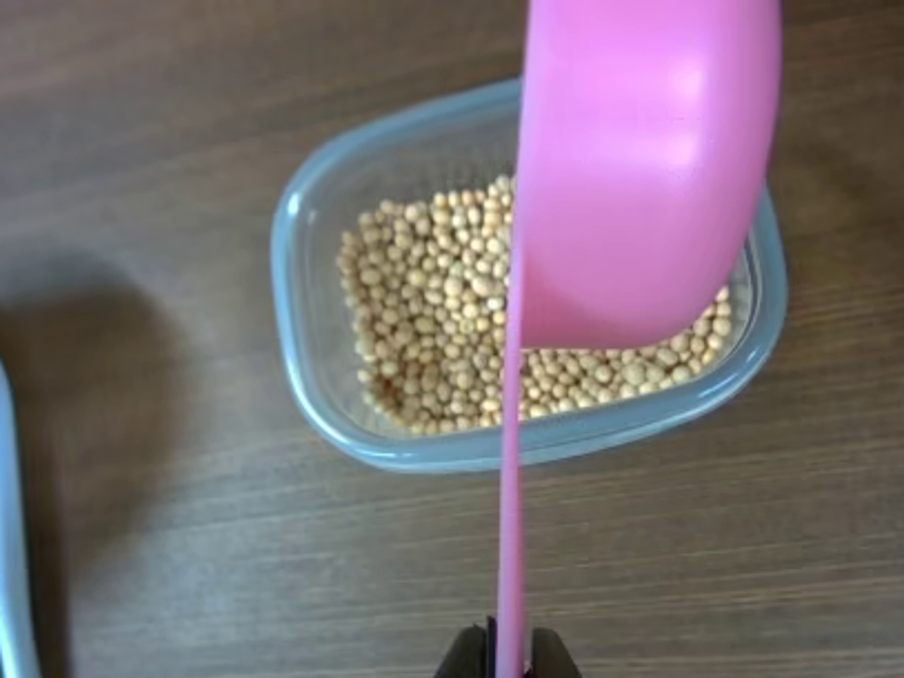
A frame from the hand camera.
how should u move the fingers to reach the scoop near 647,70 (side, height, depth)
Give it in inches. right: 0.7 inches, up: 2.8 inches, forward: 1.5 inches
Say how far the tool tip is from the bowl near 440,145. Give it in inches. approximately 7.7 inches
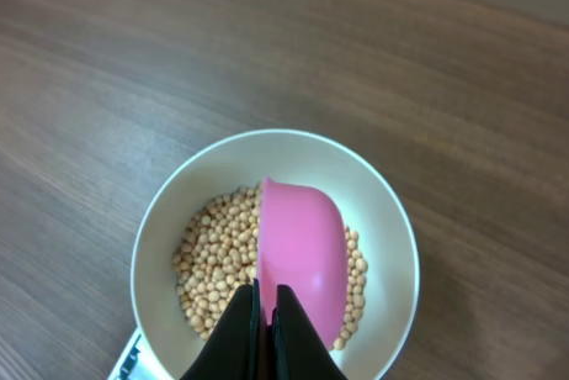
Say how far the tool tip is from the bowl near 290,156. Give it in inches. approximately 7.5 inches
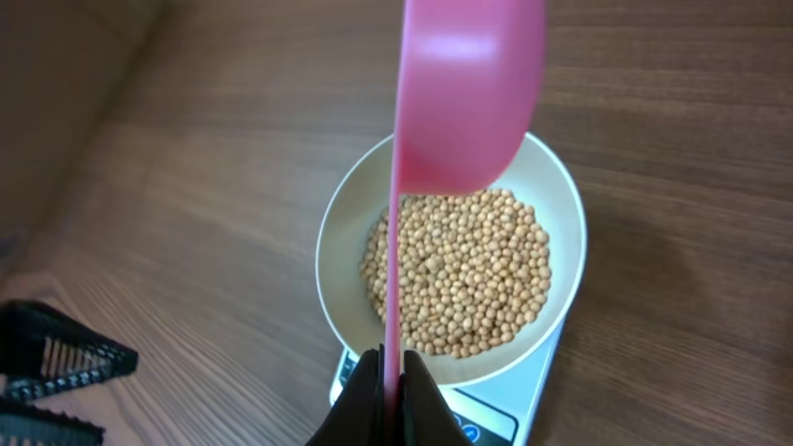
Say how far the tool tip is from the bowl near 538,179. Give it in inches. approximately 7.5 inches
